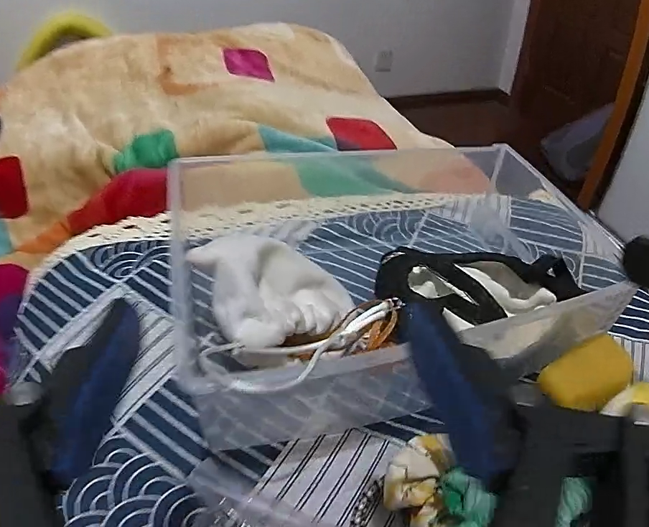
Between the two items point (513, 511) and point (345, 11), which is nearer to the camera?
point (513, 511)

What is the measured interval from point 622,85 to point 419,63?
1049 millimetres

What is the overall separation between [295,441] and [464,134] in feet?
6.29

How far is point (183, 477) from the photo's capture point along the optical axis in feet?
0.60

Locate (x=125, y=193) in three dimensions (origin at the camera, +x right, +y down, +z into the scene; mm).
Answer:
(-211, -70, 432)

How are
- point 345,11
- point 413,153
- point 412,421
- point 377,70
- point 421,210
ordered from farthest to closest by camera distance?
point 377,70 → point 345,11 → point 421,210 → point 413,153 → point 412,421

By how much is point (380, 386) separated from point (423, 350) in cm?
8.4

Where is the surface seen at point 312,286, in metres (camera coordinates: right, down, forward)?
(-0.006, 0.013, 0.238)

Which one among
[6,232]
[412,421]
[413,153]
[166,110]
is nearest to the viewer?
[412,421]

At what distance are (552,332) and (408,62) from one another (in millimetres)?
1897

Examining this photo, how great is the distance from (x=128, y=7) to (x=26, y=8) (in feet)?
1.14

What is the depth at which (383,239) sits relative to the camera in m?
0.33

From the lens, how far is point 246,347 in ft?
0.62

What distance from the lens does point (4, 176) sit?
0.47 meters

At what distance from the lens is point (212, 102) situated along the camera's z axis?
0.59 meters

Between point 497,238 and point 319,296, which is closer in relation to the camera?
point 319,296

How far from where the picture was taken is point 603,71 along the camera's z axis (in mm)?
1584

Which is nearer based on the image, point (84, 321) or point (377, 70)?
point (84, 321)

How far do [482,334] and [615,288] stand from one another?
10.1 centimetres

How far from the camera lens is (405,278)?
251 mm

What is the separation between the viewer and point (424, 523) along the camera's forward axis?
160mm

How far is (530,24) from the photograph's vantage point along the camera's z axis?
1844mm

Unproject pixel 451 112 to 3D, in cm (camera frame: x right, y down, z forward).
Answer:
(65.2, -73.1, 205.5)
